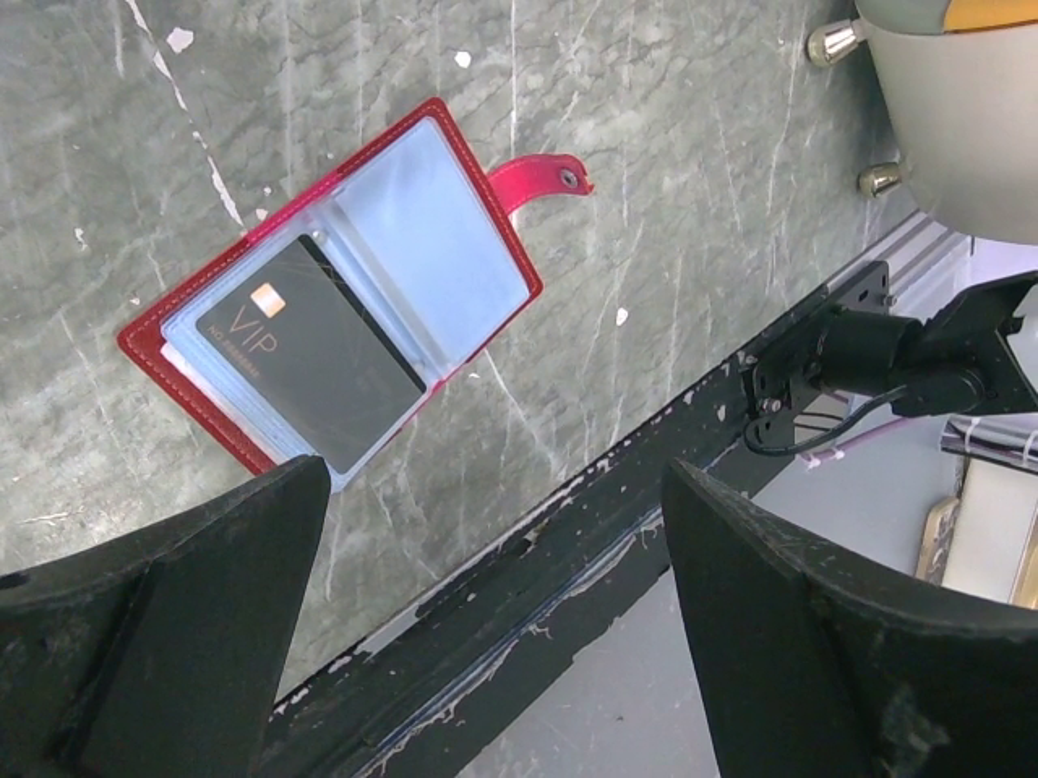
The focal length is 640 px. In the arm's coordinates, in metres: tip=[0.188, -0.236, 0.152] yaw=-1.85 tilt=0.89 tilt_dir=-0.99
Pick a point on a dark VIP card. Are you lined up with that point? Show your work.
Dark VIP card: pixel (294, 328)
Where the gripper would land, going straight down: (314, 378)
Error right in the image ≈ -0.006 m
Error up in the image ≈ 0.020 m
Image right, in the arm's axes = (cos(yaw), sin(yaw)) = (cos(-1.85), sin(-1.85)) = (-0.276, -0.961)
Image up, in the arm's axes = (-sin(yaw), cos(yaw)) = (0.961, -0.276)
Move = error right * image right + error up * image up = -0.006 * (-0.276, -0.961) + 0.020 * (0.961, -0.276) = (0.021, 0.000) m
Goal = tip + move = (0.188, -0.236) + (0.021, 0.000) = (0.209, -0.236) m
Distance to move = sqrt(0.021^2 + 0.000^2) = 0.021 m
Lined up (within 0.02 m)? 0.021 >= 0.02, so no
